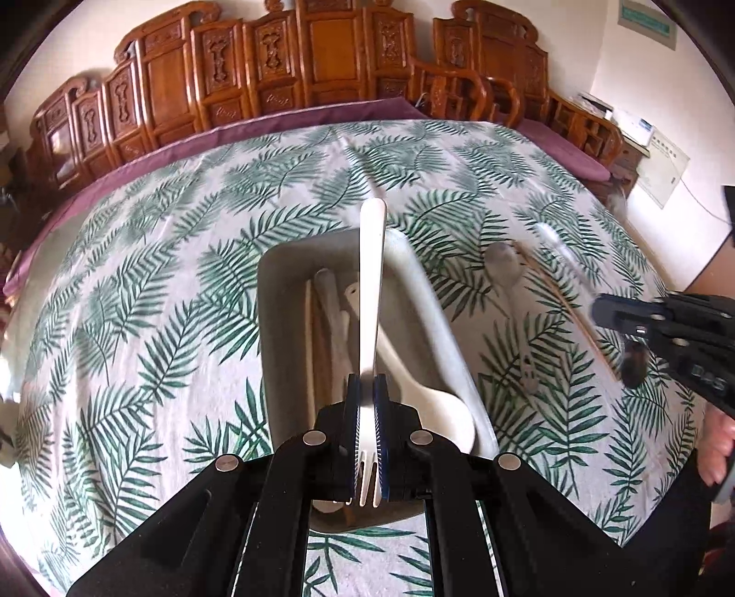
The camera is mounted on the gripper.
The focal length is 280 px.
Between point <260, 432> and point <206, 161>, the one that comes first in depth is point <260, 432>.
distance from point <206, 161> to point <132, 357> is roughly 406 millimetres
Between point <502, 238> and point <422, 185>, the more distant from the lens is point <422, 185>.
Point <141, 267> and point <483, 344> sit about 409 millimetres from each other.
